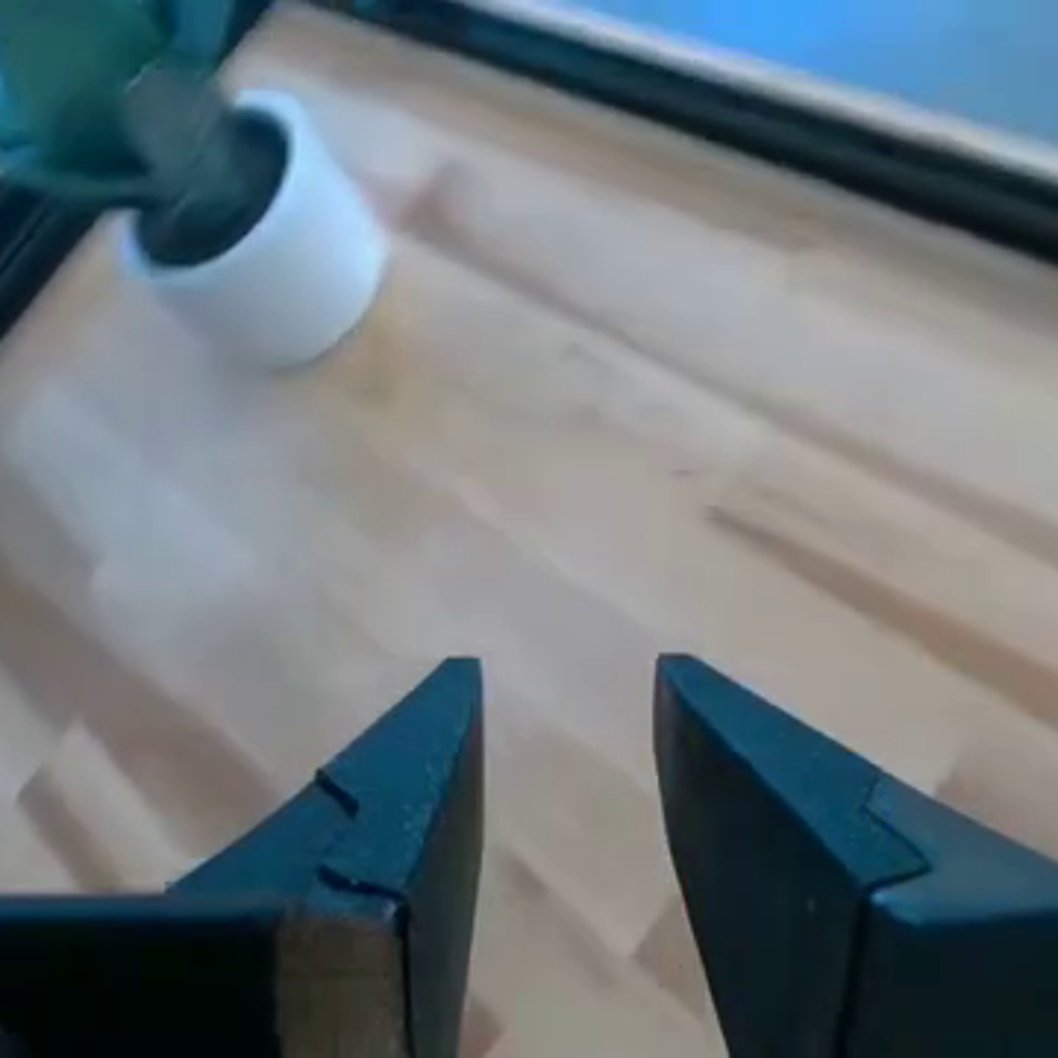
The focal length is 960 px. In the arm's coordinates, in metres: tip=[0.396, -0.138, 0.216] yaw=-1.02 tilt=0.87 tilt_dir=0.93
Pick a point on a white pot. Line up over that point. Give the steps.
White pot: pixel (271, 304)
Where the gripper would land: (814, 865)
Gap right in the image ~ -0.188 m
Gap up in the image ~ 0.233 m
Image right, in the arm's axes = (cos(yaw), sin(yaw)) = (cos(-1.02), sin(-1.02)) = (0.523, -0.852)
Image up, in the arm's axes = (-sin(yaw), cos(yaw)) = (0.852, 0.523)
Move = gap right * image right + gap up * image up = -0.188 * (0.523, -0.852) + 0.233 * (0.852, 0.523) = (0.100, 0.282) m
Goal = tip + move = (0.396, -0.138) + (0.100, 0.282) = (0.496, 0.144) m
Distance to move = sqrt(0.100**2 + 0.282**2) = 0.299 m
Lined up to begin with (within 0.02 m)? 0.299 >= 0.02, so no
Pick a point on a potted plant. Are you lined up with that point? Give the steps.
Potted plant: pixel (101, 113)
Where the gripper would land: (814, 865)
Gap right in the image ~ -0.171 m
Gap up in the image ~ 0.221 m
Image right, in the arm's axes = (cos(yaw), sin(yaw)) = (cos(-1.02), sin(-1.02)) = (0.523, -0.852)
Image up, in the arm's axes = (-sin(yaw), cos(yaw)) = (0.852, 0.523)
Move = gap right * image right + gap up * image up = -0.171 * (0.523, -0.852) + 0.221 * (0.852, 0.523) = (0.099, 0.261) m
Goal = tip + move = (0.396, -0.138) + (0.099, 0.261) = (0.495, 0.123) m
Distance to move = sqrt(0.099**2 + 0.261**2) = 0.279 m
Lined up (within 0.02 m)? 0.279 >= 0.02, so no
